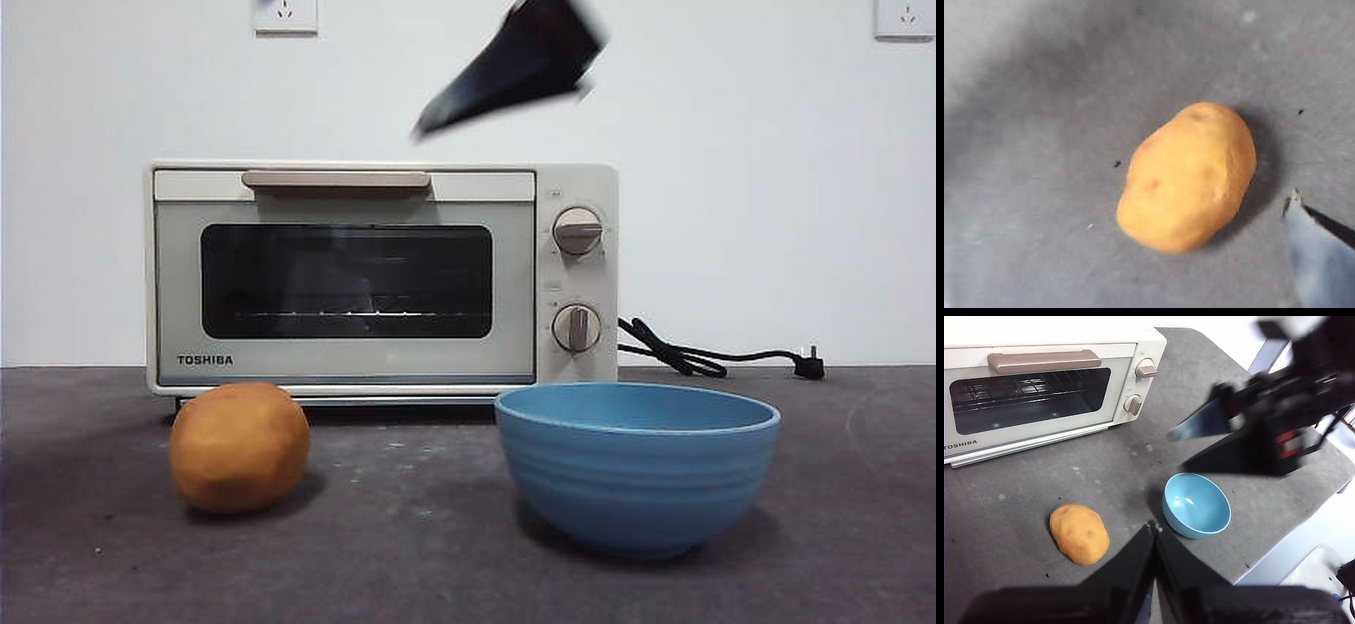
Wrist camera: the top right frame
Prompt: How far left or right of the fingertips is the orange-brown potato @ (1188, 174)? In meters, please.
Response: Right 0.05m.

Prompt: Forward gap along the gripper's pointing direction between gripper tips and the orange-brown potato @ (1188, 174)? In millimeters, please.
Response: 138mm.

